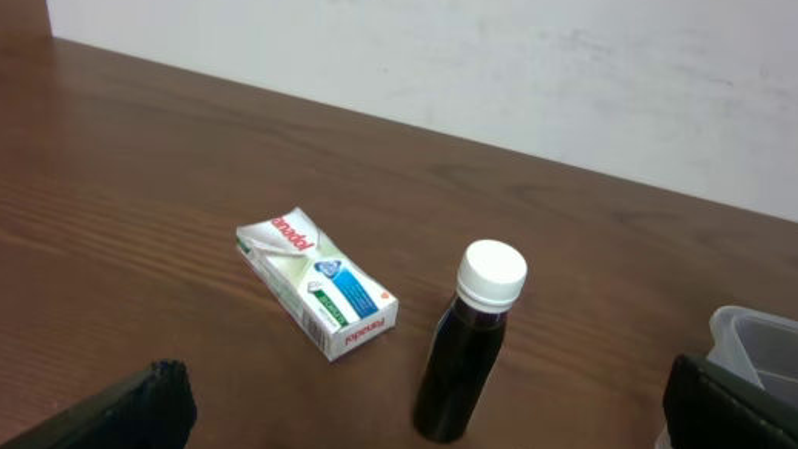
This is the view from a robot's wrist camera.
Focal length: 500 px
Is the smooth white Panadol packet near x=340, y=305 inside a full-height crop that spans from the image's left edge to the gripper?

Yes.

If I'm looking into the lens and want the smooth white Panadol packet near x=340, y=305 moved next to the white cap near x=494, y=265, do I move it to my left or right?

Left.

